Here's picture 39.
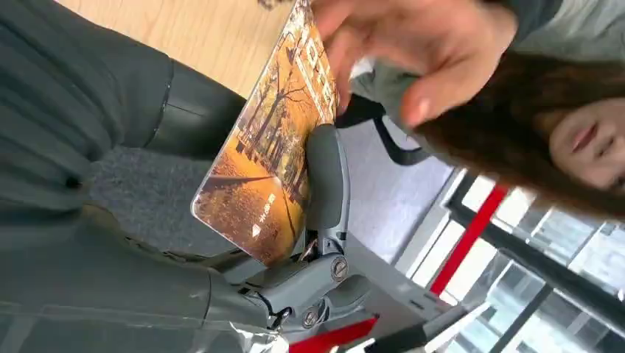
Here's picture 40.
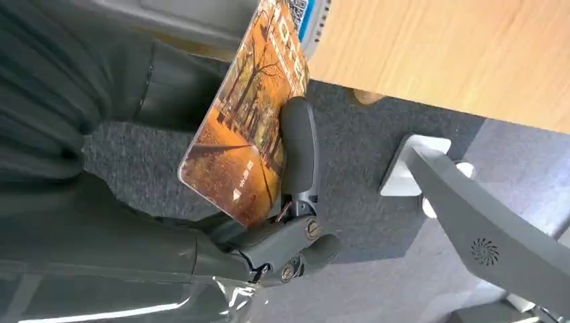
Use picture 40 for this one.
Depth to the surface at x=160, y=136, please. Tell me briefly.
Its depth is about 3.0 ft.
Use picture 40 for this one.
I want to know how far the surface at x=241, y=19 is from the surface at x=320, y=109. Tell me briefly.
I'd say 2.8 ft.
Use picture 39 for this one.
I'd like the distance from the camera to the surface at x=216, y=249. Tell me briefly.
Close to 5.0 ft.
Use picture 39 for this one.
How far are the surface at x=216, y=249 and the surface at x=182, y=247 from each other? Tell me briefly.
They're about 0.6 ft apart.
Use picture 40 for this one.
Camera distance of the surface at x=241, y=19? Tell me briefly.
0.4 ft, roughly.
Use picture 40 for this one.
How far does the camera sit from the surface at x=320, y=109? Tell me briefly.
3.1 ft or so.
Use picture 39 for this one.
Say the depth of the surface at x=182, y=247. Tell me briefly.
Estimated at 4.5 ft.
